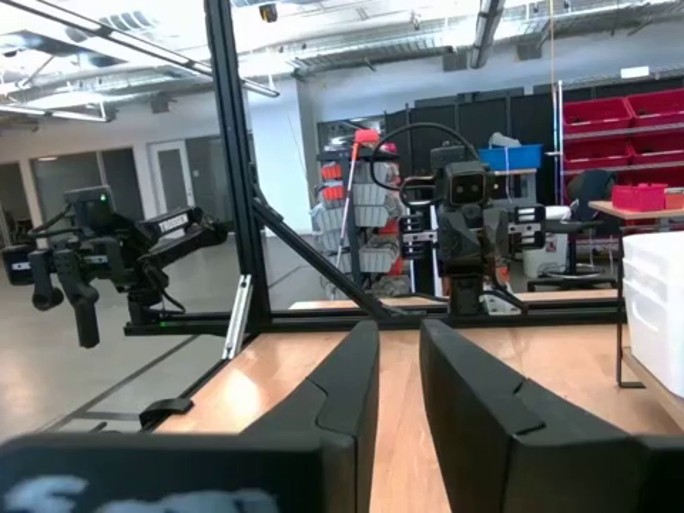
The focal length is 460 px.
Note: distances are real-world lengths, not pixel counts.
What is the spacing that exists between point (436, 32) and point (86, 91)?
11.825 feet

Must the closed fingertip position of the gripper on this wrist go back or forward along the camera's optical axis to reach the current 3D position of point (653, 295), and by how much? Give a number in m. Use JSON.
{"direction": "forward", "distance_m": 0.296}

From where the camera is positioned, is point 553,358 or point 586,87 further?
point 586,87

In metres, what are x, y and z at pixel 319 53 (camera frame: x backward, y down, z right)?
(-4.676, -2.061, -0.221)

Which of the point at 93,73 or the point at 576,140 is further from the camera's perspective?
the point at 93,73

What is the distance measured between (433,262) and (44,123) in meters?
5.462

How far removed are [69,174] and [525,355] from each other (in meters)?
5.422

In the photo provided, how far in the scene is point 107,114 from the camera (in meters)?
4.856

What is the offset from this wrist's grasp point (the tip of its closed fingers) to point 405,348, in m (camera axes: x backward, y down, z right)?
(-0.573, 0.118, 0.081)

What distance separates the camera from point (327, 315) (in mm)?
817

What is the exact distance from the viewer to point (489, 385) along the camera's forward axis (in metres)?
0.071

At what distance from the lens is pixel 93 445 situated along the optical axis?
3.5 cm

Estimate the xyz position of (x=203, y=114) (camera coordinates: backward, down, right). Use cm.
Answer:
(-486.6, -148.9, -145.6)

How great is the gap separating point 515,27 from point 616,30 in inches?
36.23

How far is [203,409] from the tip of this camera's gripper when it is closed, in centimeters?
51.8

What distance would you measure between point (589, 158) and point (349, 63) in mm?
2494

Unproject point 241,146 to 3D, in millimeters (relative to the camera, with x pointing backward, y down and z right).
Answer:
(-761, -181, -164)

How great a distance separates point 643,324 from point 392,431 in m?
0.268

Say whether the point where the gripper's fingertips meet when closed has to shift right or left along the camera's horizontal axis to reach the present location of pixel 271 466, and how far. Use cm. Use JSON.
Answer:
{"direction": "left", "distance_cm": 1.9}

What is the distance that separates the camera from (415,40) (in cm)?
449.3

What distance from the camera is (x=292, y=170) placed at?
4919 mm

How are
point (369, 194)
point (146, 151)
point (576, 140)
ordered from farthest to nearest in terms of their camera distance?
point (146, 151) > point (576, 140) > point (369, 194)

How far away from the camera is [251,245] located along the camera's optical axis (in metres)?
0.781

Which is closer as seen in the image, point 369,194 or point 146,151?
point 369,194

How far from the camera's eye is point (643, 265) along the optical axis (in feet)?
1.382

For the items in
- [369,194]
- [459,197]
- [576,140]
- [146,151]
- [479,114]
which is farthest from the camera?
[146,151]

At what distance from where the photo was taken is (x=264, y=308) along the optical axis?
2.655 feet
